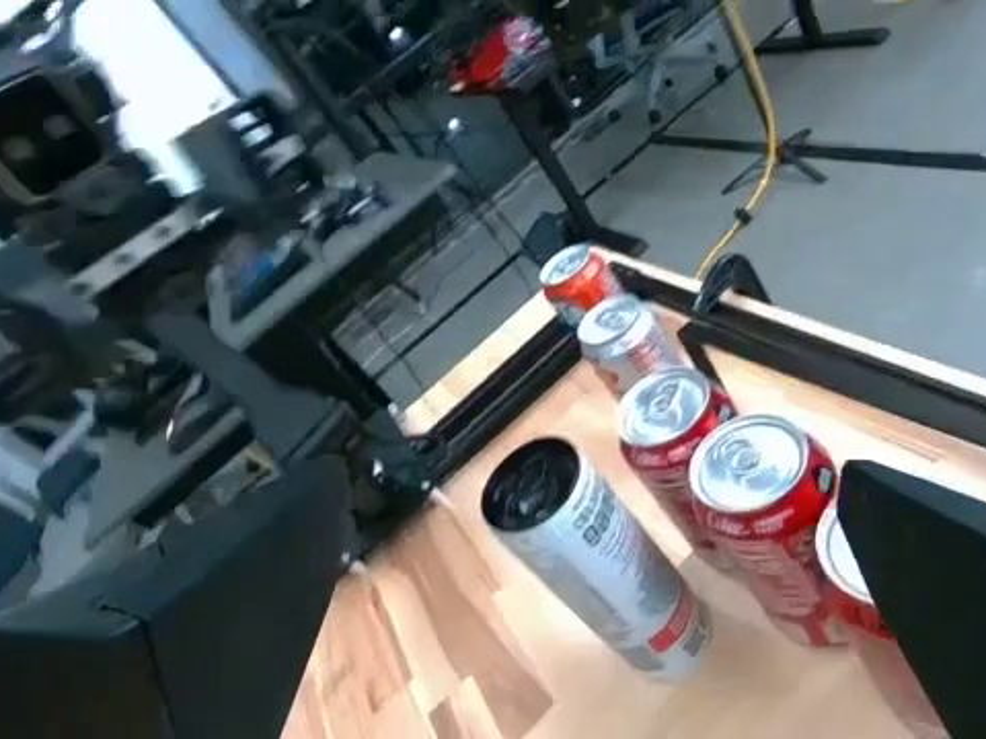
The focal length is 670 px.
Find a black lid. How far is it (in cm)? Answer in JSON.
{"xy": [533, 479], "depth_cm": 31.8}
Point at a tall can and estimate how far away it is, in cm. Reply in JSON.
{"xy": [561, 522], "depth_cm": 29.8}
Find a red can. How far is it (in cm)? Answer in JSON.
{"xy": [674, 407], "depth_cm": 34.9}
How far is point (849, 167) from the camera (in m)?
2.220
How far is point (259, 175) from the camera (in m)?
0.334
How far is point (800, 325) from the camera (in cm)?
57.3
